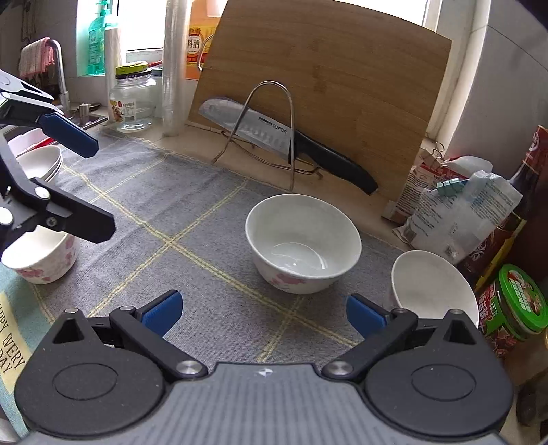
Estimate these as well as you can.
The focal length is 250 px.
The small bowl at 433,286 or point 52,157, which one's closer?
Answer: The small bowl at 433,286
What is the distance between the camera and the flowered bowl at 303,243?
Answer: About 11.2 in
At what distance from the camera does point 89,293 appear?
Answer: About 8.1 in
